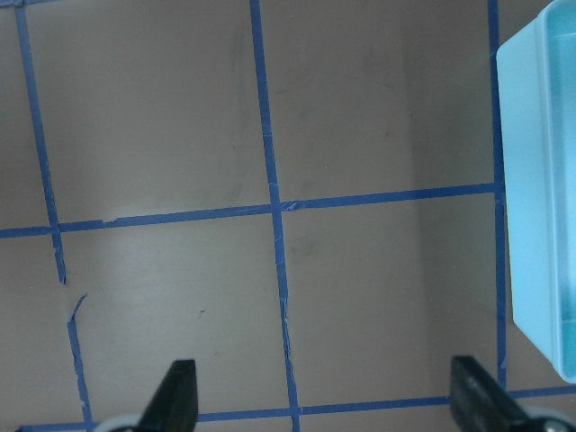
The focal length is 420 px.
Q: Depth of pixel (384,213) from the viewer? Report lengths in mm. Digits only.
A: 455
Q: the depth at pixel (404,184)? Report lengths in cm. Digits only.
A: 45.0
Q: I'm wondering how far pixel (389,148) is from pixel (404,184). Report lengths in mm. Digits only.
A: 41
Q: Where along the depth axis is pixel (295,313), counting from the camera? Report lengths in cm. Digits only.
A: 47.4
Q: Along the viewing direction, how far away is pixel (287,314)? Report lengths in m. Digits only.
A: 0.474
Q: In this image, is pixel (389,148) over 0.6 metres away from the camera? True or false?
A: False.
